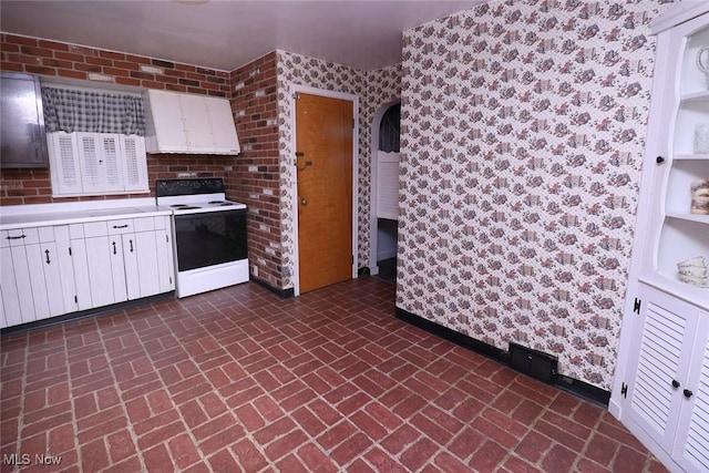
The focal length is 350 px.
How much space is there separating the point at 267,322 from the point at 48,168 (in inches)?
100

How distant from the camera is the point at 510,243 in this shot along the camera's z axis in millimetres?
2465

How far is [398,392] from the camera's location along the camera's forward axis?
2277 millimetres

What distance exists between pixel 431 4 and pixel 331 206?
2264mm

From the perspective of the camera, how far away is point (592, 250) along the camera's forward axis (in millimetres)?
2107

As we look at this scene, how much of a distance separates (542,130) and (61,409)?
11.2ft

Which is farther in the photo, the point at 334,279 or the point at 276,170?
the point at 334,279

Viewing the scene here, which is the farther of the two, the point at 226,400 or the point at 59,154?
the point at 59,154

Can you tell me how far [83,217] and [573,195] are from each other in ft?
12.8

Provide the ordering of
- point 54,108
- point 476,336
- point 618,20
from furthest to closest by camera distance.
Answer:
point 54,108, point 476,336, point 618,20

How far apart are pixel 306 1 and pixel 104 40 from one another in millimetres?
2088

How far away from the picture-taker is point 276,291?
393cm

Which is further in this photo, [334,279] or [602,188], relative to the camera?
[334,279]

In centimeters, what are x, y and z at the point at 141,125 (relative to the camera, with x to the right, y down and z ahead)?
(-231, -120, 380)

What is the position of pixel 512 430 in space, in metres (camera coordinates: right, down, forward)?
(0.88, 1.08, 1.96)

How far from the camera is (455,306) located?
2.86 metres

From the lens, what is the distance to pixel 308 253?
4004 mm

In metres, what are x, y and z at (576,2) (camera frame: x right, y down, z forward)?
(1.28, -1.35, 2.03)

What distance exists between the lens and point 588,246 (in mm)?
2119

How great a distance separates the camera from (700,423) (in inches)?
61.5

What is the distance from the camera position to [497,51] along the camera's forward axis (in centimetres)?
238

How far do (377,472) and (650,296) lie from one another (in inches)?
65.6

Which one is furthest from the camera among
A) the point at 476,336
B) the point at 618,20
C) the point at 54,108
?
the point at 54,108
